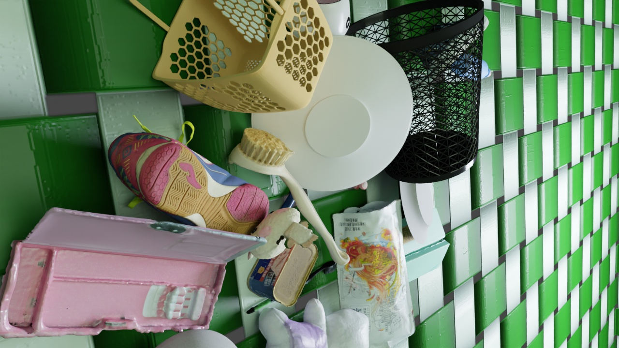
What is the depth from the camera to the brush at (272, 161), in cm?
63.1
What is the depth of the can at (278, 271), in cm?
63.2
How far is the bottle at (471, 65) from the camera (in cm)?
100.1
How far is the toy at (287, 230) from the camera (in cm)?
57.4
